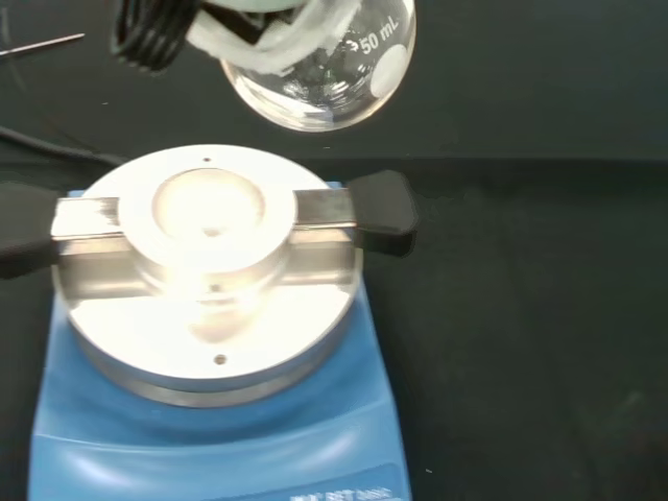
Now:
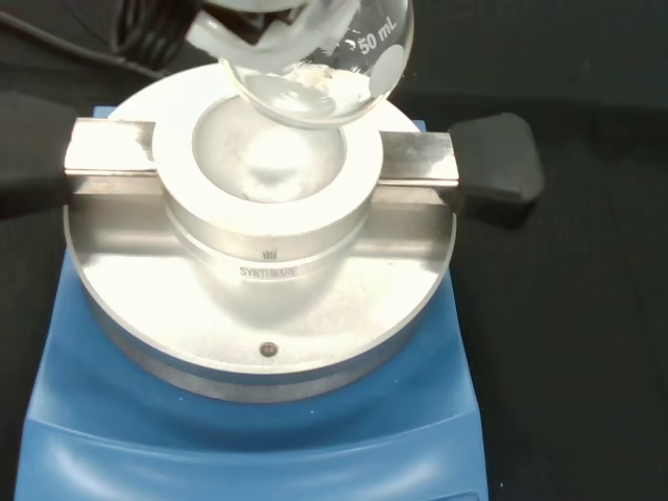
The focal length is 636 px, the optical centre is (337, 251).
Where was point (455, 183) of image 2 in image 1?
[353, 224]
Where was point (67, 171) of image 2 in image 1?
[54, 238]
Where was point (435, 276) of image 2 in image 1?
[347, 295]
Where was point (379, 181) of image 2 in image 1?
[294, 226]
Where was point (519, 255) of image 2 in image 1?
[432, 283]
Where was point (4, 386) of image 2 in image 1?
[7, 426]
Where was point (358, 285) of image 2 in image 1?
[287, 307]
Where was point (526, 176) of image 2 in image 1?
[404, 214]
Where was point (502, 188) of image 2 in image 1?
[387, 224]
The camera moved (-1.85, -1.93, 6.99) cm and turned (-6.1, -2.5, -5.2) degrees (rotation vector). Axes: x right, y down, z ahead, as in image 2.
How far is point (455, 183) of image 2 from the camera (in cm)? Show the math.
In image 1: (353, 224)
Lens distortion: small
Without the rotation = (353, 224) rotated by (6.1, 2.5, 5.2) degrees = (387, 158)
Shift in x = 387 - 455 = -68 px
Pixels from centre = 387 - 337 = 50 px
Depth = (focal length * move right - pixels from centre * move ahead) / shift = (636 * (-1.85) - 50 * 6.99) / (-68) = (-1176.6 - 349.5) / (-68) = -1526.1 / (-68) = 22.4 cm
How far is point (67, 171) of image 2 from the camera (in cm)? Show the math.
In image 1: (54, 238)
Lens distortion: small
Without the rotation = (54, 238) rotated by (6.1, 2.5, 5.2) degrees = (89, 147)
Shift in y = 147 - 171 = -24 px
Pixels from centre = 147 - 251 = -104 px
Depth = (focal length * move down - pixels from centre * move ahead) / shift = (636 * (-1.93) - (-104) * 6.99) / (-24) = (-1227.48 - (-726.96)) / (-24) = -500.52 / (-24) = 20.9 cm
